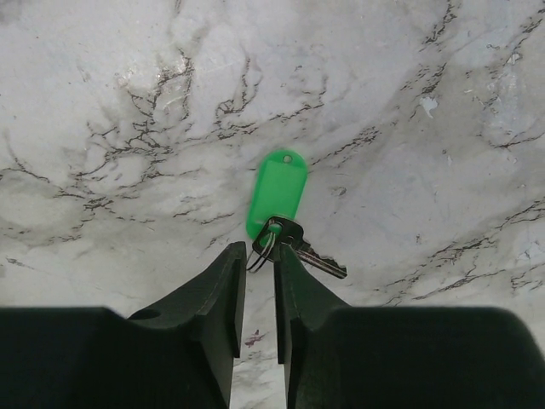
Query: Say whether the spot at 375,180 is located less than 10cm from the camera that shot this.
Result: No.
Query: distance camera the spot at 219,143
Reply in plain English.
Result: The spot at 219,143 sits about 14.8cm away.
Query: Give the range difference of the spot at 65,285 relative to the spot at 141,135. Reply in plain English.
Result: Around 3.6cm deeper.
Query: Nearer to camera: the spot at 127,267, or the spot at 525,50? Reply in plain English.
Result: Should be the spot at 525,50.
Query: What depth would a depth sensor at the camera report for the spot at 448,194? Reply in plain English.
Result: 15.5cm or so.
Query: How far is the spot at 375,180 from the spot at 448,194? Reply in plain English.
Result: Roughly 3.5cm.
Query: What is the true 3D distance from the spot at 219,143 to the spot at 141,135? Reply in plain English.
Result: Best guess: 3.5cm.
